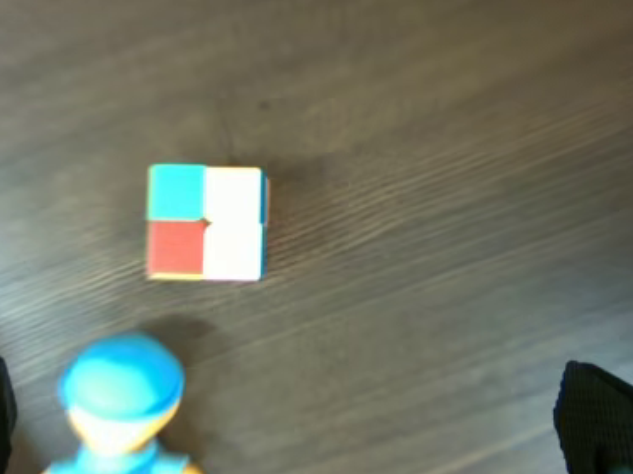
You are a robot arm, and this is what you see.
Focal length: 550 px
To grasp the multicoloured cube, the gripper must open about 5 centimetres.
